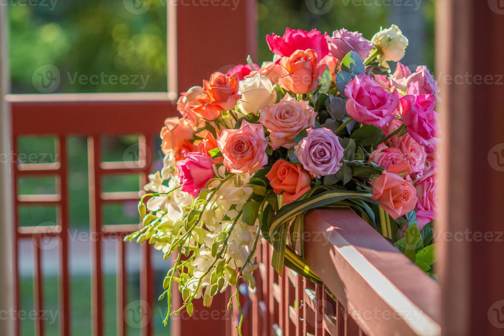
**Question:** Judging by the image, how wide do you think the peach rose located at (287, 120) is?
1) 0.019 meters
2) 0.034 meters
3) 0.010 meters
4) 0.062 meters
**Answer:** 4

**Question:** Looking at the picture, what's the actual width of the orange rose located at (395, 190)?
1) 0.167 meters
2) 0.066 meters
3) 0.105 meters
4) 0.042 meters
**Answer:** 2

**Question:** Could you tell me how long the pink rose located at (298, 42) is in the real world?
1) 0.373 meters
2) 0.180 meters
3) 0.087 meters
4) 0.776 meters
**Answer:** 3

